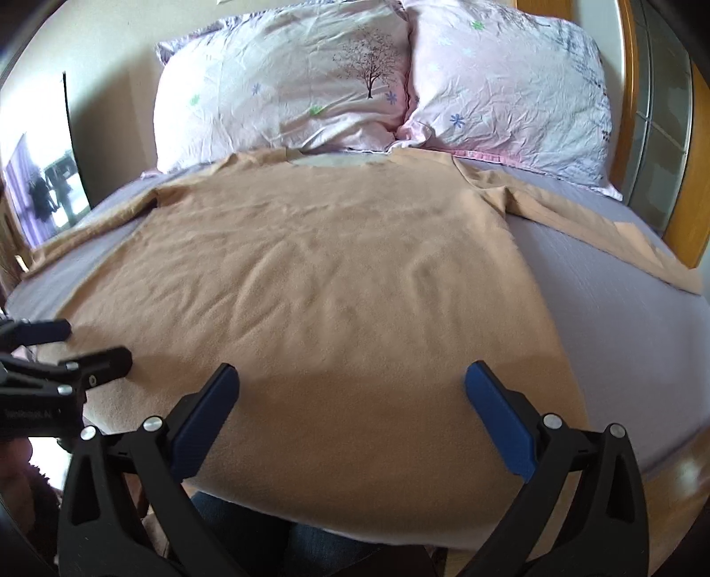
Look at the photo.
whether the surface at (393, 121) is farther from the viewer than the surface at (267, 218)
(yes/no)
yes
How far off is the surface at (410, 503) from whoever took this picture? In centimetres, please. Digits only.
7.9
How much distance lies between the surface at (244, 440) and the surface at (410, 503), point to point? In centimetres, please. Digits only.
7.4
From the camera's point of view, is the surface at (370, 443) more than 24 cm away? (yes/no)
no
The surface at (290, 72): less than 14 cm from camera? (yes/no)
no
what depth is the surface at (244, 440) at
In centimetres, please. Digits only.
9.9
